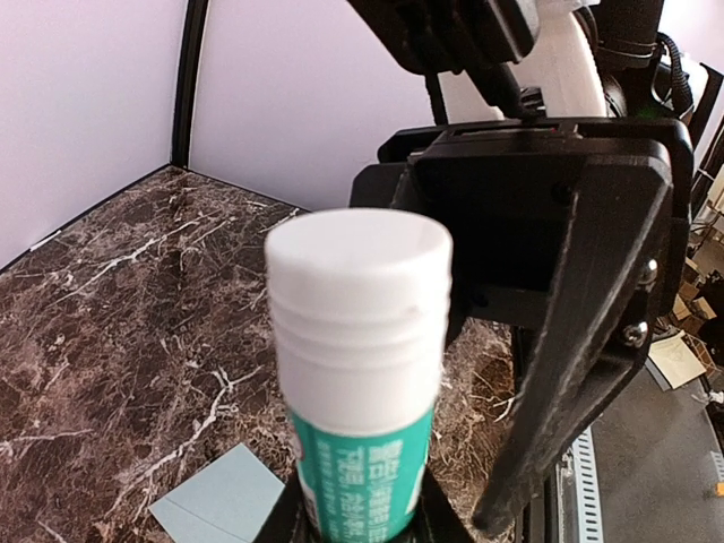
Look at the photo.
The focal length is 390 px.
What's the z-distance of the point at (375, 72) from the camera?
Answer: 23.9 inches
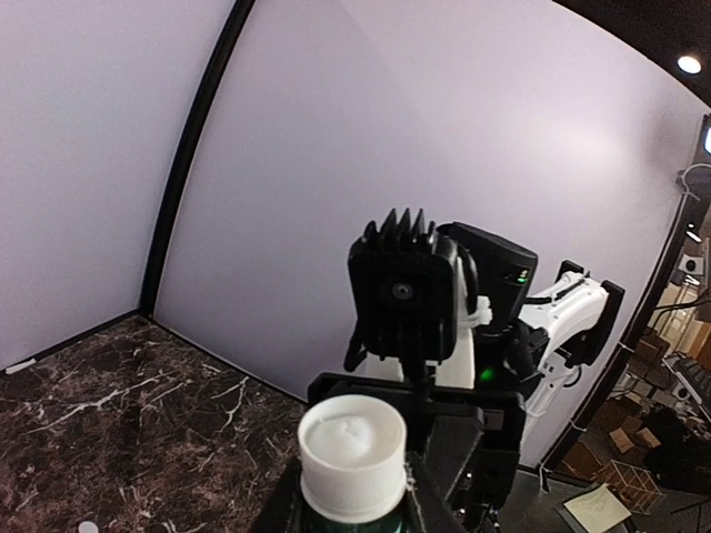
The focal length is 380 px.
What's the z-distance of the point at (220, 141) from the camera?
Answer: 29.2 inches
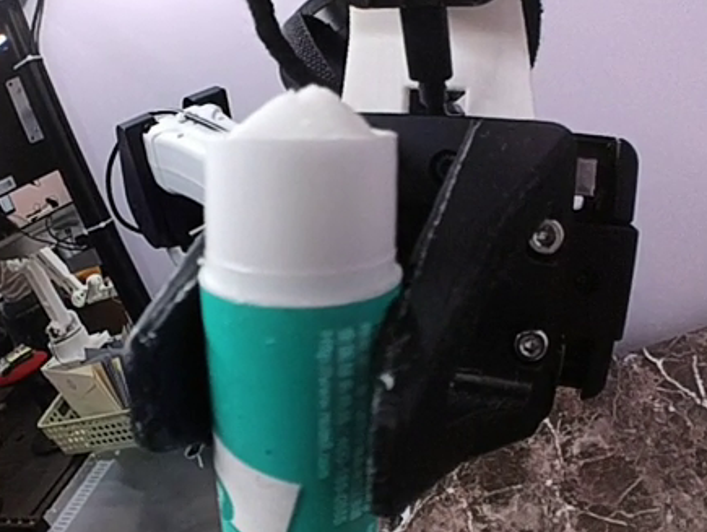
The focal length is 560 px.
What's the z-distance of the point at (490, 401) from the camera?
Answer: 3.8 inches
